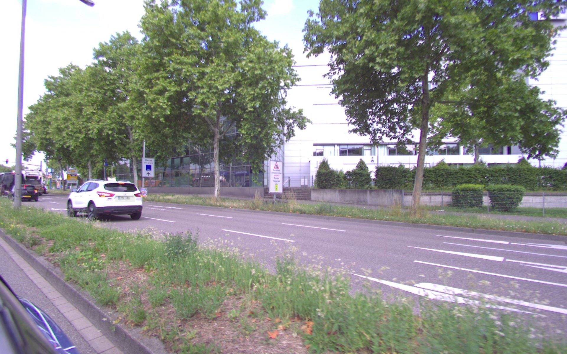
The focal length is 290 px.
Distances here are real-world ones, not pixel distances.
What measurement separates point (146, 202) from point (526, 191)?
67.1 ft

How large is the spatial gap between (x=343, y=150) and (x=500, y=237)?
4573 centimetres

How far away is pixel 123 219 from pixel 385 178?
772 inches

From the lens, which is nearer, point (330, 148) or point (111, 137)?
point (111, 137)

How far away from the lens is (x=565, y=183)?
21593 mm

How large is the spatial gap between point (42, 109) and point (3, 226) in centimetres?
4011

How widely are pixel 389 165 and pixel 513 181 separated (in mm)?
25285

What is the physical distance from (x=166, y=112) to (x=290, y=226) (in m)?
13.0

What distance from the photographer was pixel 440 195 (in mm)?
21290

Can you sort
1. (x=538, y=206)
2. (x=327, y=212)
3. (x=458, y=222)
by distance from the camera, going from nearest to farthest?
(x=458, y=222) → (x=327, y=212) → (x=538, y=206)

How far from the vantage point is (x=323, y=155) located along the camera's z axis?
55.5 metres

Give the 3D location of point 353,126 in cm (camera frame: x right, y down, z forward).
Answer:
(1371, -881, 5445)

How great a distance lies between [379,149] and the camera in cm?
5444

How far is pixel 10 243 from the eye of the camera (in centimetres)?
690

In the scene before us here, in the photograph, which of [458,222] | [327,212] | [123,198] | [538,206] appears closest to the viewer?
[123,198]

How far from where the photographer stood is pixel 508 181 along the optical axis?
22.0m

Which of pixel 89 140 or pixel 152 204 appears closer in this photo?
pixel 152 204

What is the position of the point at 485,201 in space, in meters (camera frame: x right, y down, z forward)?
(13.35, 1.59, 19.04)

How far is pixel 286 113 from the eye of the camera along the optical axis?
17.6 metres

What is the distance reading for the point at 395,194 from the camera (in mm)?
22533

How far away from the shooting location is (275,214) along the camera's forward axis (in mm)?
16144

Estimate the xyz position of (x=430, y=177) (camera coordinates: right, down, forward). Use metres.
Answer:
(11.59, 0.14, 22.52)

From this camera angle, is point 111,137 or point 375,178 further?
point 111,137
